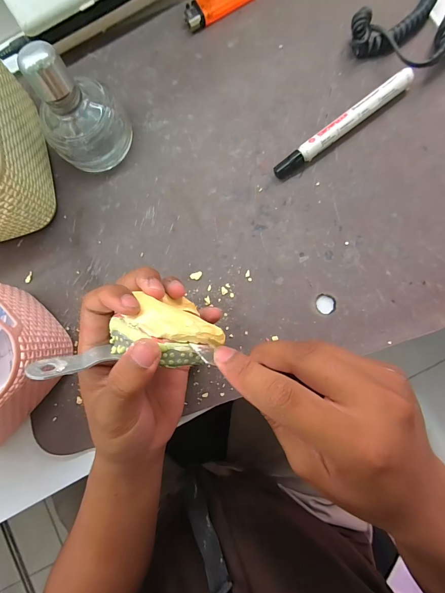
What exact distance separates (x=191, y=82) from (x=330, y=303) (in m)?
0.260

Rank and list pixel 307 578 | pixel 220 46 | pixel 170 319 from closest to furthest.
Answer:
pixel 170 319 → pixel 307 578 → pixel 220 46

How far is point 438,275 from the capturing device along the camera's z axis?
25.6 centimetres

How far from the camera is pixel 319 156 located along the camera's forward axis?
10.76 inches

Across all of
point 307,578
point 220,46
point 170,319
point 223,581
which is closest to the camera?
point 170,319

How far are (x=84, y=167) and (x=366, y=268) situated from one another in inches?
11.22

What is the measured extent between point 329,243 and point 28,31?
0.337 metres

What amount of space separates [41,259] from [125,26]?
0.841ft

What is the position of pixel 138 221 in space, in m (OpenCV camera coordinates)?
(-0.083, -0.074, 0.288)

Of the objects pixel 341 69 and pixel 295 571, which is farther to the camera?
pixel 341 69

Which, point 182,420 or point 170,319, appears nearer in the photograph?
point 170,319

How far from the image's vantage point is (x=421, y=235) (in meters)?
0.262

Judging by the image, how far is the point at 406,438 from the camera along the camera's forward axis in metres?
0.140

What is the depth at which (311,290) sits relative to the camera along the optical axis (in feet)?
0.870

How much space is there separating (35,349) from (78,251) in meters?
0.111

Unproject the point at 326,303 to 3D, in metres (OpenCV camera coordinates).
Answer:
(0.094, 0.007, 0.265)

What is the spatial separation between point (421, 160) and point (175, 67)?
25.7 centimetres

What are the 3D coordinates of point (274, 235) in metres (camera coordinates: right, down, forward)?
(0.049, -0.057, 0.274)

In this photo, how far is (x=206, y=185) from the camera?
28.4 cm

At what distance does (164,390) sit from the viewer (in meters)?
0.227

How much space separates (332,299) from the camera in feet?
0.864

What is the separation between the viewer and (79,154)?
0.907ft

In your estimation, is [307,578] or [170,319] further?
[307,578]
